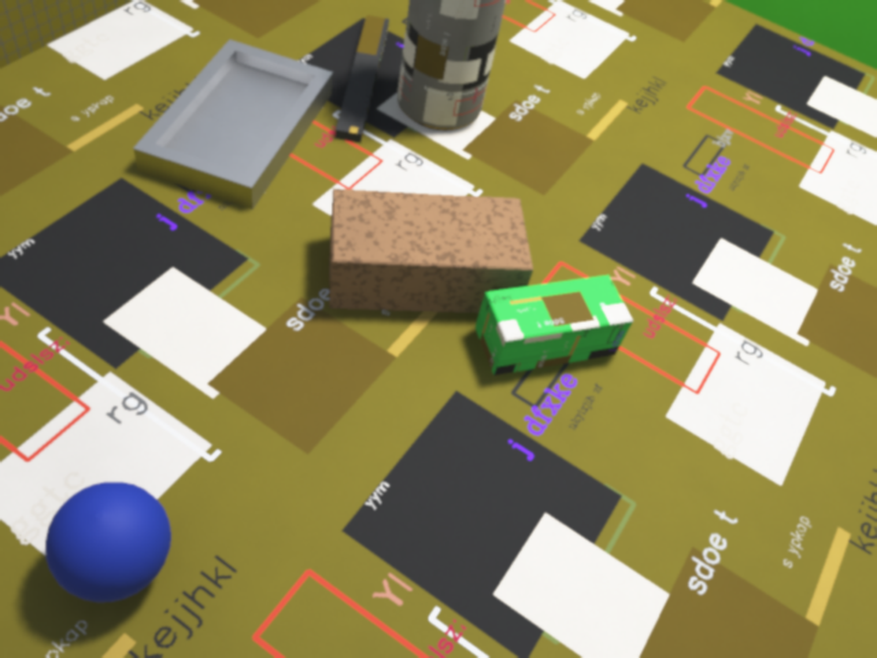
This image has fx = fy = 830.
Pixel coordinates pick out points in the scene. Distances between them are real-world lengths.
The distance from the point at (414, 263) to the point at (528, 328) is 2.4in.
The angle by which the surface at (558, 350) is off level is 90°.
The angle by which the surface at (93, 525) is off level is 10°.
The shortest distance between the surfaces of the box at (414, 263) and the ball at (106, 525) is 5.1in.
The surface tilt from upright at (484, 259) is 88°.
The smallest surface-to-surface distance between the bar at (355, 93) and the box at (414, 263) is 3.0in.
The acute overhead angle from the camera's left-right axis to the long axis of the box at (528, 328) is 17°.
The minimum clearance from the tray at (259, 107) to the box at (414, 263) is 1.8in.
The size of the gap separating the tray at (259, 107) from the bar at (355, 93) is 0.4in.
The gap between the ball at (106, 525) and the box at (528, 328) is 6.3in.
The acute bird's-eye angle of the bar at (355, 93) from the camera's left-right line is 85°.
